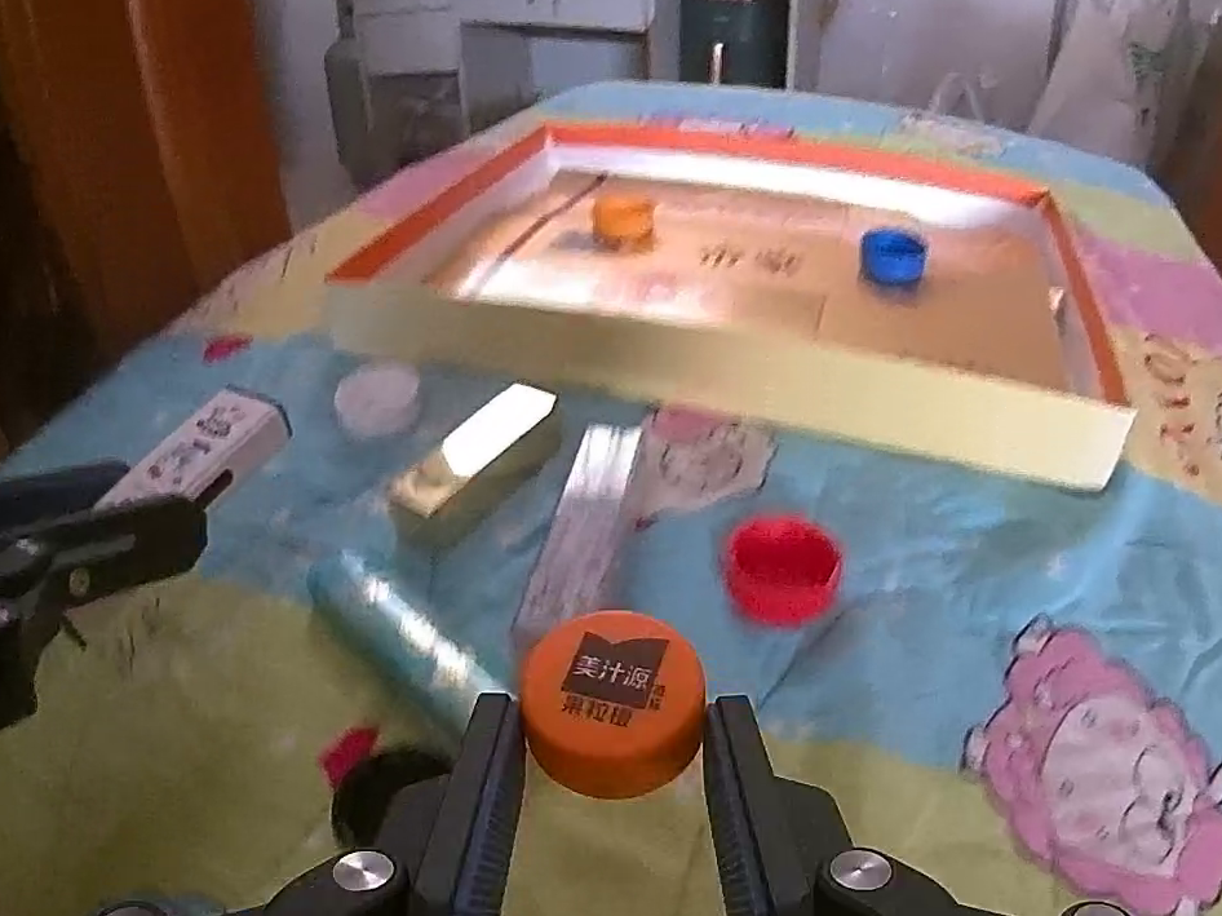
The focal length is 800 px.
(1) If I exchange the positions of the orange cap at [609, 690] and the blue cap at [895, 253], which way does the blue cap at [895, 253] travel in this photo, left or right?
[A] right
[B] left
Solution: B
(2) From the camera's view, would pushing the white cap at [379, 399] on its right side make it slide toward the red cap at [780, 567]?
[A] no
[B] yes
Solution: A
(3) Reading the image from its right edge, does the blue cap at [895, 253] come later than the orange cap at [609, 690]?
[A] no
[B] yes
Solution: A
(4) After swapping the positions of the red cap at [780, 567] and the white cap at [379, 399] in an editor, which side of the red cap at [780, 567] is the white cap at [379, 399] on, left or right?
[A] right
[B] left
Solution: A
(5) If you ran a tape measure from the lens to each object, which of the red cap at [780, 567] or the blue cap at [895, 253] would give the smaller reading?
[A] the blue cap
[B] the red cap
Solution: B
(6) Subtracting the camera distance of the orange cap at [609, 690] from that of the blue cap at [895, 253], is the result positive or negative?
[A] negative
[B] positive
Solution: B
